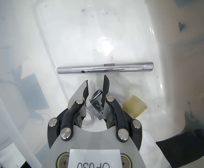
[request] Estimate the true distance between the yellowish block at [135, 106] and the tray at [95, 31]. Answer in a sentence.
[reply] The tray at [95, 31] lies at a distance from the yellowish block at [135, 106] of about 142 mm.
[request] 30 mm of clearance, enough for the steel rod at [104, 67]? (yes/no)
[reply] Yes
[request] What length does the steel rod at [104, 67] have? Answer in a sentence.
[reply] The actual length of the steel rod at [104, 67] is close to 173 mm.
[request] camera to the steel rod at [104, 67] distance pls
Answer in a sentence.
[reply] The distance from the camera to the steel rod at [104, 67] is 130 mm.
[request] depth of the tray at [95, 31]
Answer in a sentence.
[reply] Measured from the camera, the tray at [95, 31] is 127 mm away.
